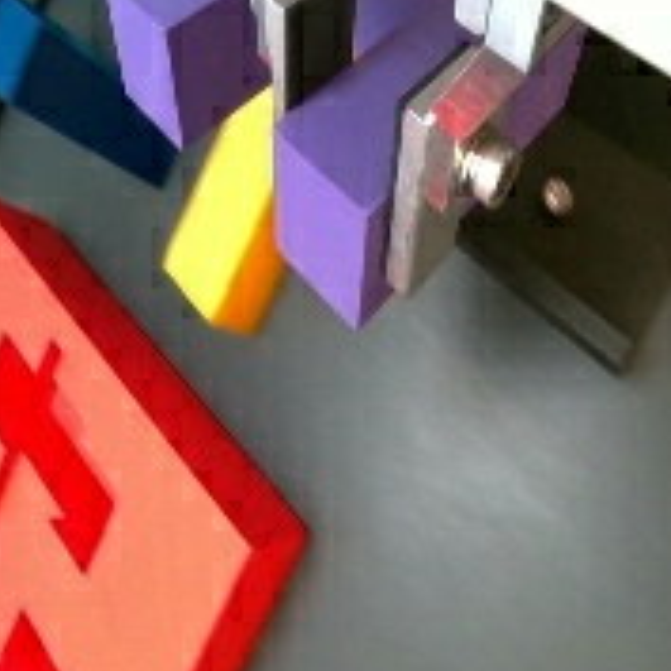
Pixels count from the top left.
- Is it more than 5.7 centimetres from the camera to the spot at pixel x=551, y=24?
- Yes.
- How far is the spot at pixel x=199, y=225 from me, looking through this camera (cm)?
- 27.7 centimetres.
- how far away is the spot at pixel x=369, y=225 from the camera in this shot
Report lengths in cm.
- 13.3 centimetres.
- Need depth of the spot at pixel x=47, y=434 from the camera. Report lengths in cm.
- 32.9 centimetres.
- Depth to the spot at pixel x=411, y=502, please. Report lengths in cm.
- 26.2 centimetres.
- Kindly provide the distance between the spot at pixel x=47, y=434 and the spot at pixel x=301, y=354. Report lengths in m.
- 0.154 metres.
